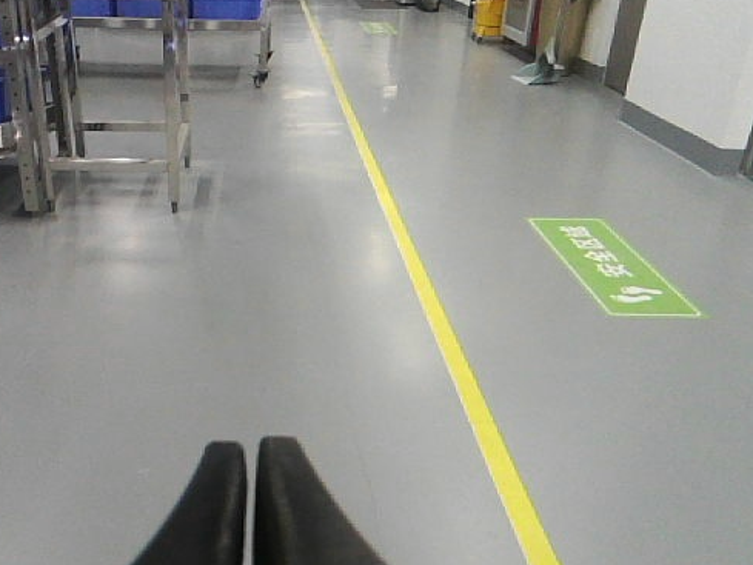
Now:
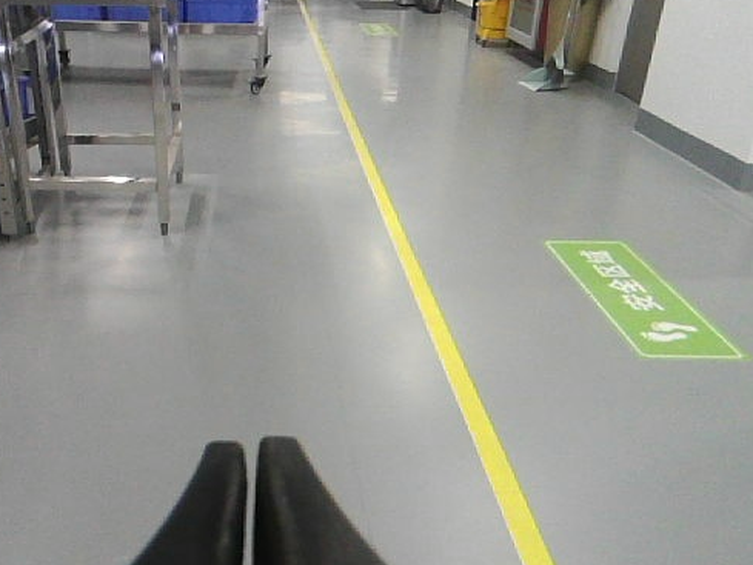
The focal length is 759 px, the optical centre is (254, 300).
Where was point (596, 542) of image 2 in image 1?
[557, 462]
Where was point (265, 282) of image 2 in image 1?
[268, 253]
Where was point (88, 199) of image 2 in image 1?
[103, 181]
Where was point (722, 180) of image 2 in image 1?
[699, 166]
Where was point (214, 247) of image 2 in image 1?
[221, 223]
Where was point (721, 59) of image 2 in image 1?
[698, 51]
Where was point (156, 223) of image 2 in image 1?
[167, 202]
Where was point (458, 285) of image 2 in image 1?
[445, 256]
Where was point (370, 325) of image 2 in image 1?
[364, 290]
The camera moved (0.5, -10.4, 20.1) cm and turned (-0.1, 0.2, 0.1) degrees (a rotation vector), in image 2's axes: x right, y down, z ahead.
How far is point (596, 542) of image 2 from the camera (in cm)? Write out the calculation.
Match in image 1: (557, 462)
Lens distortion: small
Corrected for the turn = (557, 462) rotated by (0.1, -0.2, -0.1) degrees = (554, 460)
Parallax in y = 460 − 542 = -82 px
Pixels from centre = 460 − 300 = 160 px
Depth = (focal length × move down − pixels from centre × move ahead) / parallax = (759 × (-10.4) − 160 × 20.1) / (-82) = (-7893.6 − 3216) / (-82) = -11109.6 / (-82) = 135.5 cm
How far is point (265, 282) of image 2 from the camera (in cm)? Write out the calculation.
Match in image 1: (268, 253)
Lens distortion: small
Corrected for the turn = (268, 253) rotated by (0.1, -0.2, -0.1) degrees = (265, 252)
Parallax in y = 252 − 282 = -30 px
Pixels from centre = 252 − 300 = -48 px
Depth = (focal length × move down − pixels from centre × move ahead) / parallax = (759 × (-10.4) − (-48) × 20.1) / (-30) = (-7893.6 − (-964.8)) / (-30) = -6928.8 / (-30) = 231.0 cm
